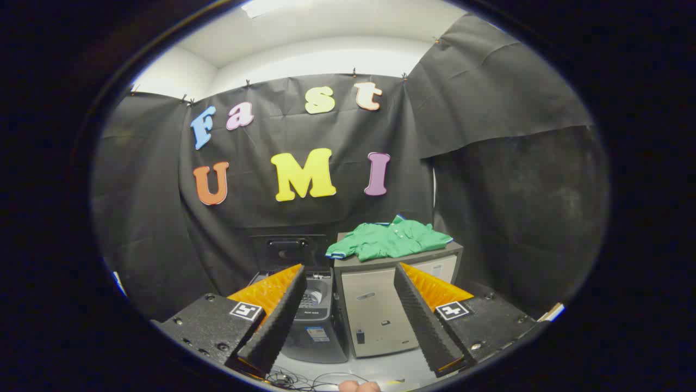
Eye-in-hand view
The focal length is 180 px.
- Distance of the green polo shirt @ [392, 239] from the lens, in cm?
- 53.2 cm
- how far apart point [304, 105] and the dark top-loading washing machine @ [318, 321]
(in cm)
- 126.2 cm
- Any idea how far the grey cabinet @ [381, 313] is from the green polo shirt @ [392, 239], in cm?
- 28.8 cm
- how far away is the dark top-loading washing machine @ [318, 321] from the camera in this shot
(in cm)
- 42.9 cm
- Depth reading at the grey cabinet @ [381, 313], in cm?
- 42.7 cm
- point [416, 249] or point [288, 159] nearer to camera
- Point [416, 249]
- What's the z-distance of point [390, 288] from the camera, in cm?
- 41.7 cm
